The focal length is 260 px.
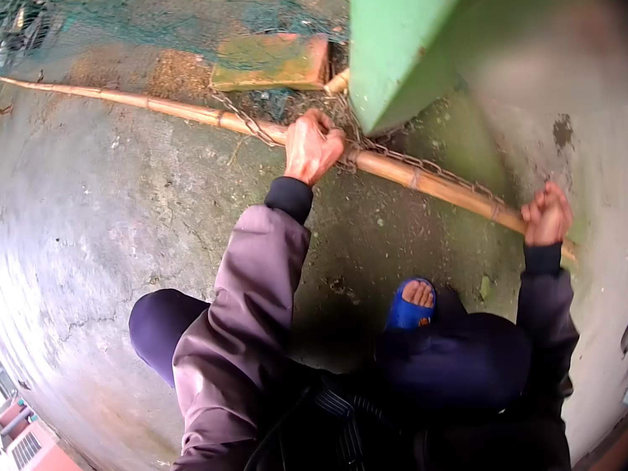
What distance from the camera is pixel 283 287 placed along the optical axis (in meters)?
0.286

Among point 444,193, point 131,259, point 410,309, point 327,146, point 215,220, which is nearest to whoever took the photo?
point 327,146

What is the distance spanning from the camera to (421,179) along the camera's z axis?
1.214 ft

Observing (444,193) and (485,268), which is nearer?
(444,193)

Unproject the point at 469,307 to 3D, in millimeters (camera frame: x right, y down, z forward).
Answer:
(372, 168, 517)

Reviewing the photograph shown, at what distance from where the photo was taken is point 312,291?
56.0cm

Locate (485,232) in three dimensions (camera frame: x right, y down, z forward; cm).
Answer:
(36.8, -0.6, 46.5)

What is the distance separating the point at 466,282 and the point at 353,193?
0.326 meters

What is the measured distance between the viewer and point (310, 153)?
32.6cm

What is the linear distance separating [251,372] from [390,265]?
15.25 inches

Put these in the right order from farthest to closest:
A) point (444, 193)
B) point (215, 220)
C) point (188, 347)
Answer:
point (215, 220) → point (444, 193) → point (188, 347)

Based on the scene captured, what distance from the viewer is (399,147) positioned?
46.9 cm

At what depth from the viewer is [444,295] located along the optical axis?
508mm

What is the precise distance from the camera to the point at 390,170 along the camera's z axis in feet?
1.250

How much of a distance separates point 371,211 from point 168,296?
39.3 centimetres

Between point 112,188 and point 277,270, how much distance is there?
0.637 m

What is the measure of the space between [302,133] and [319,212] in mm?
215

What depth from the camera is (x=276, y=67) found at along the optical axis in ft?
1.325

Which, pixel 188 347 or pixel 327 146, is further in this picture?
pixel 327 146

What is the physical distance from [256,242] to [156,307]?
14.9 centimetres

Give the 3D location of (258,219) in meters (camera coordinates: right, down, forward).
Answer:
(-0.065, -0.019, 0.302)

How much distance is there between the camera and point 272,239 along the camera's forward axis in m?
0.286

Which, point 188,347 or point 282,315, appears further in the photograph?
point 282,315
